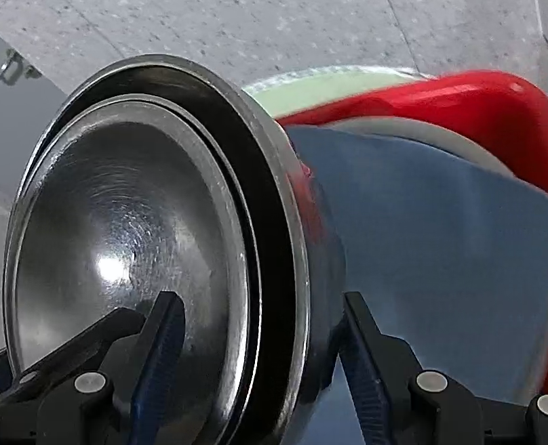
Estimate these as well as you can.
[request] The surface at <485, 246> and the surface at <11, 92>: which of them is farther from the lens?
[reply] the surface at <11, 92>
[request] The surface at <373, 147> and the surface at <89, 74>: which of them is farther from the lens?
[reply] the surface at <89, 74>
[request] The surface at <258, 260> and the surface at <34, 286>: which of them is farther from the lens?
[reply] the surface at <34, 286>
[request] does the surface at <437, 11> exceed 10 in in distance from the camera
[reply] yes
